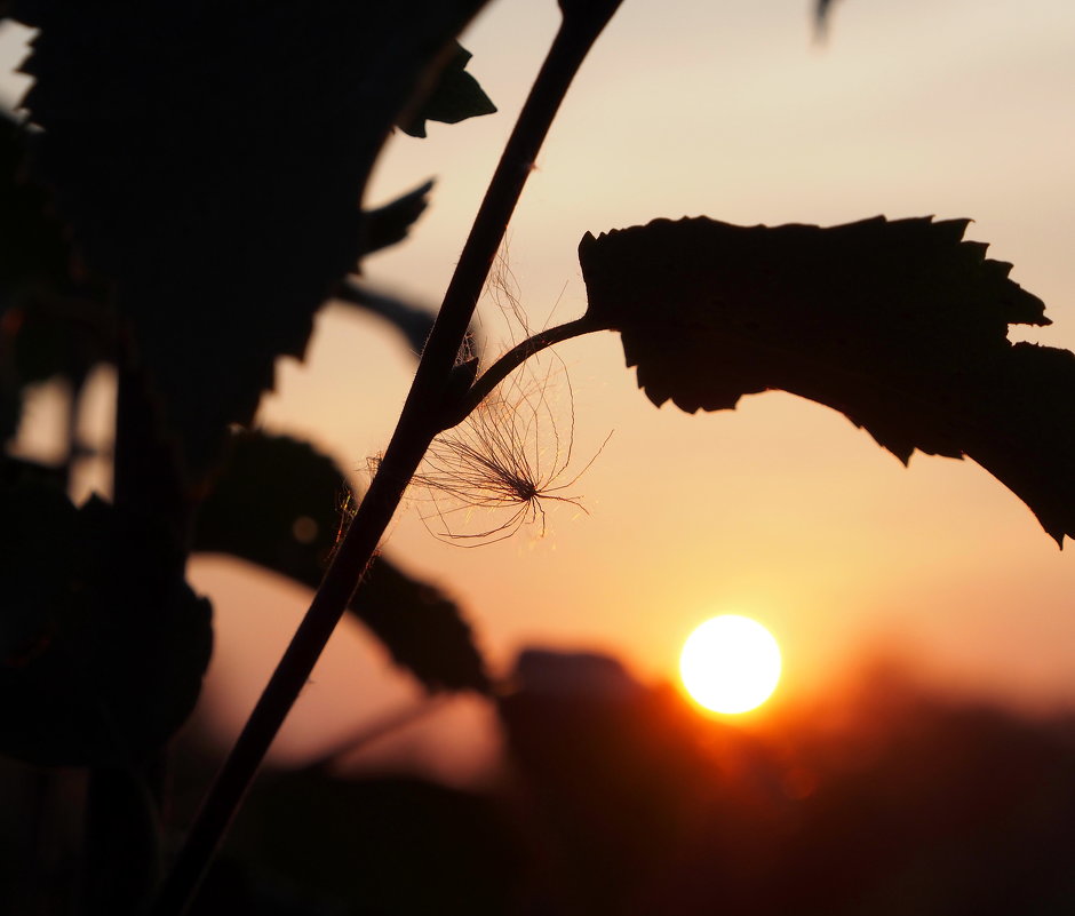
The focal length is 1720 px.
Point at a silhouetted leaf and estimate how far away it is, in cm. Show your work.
Location: (301, 542)
Endpoints: (225, 464), (486, 686)
Apparent span = √((486 - 225)² + (686 - 464)²) = 343 px
Physical span ≈ 4.5 cm
Depth = focal length · physical span / apparent span = 1720 · 4.5 / 343 = 22.6 cm
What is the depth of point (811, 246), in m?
0.141
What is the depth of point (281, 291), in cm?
11.1
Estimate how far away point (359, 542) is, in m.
0.143
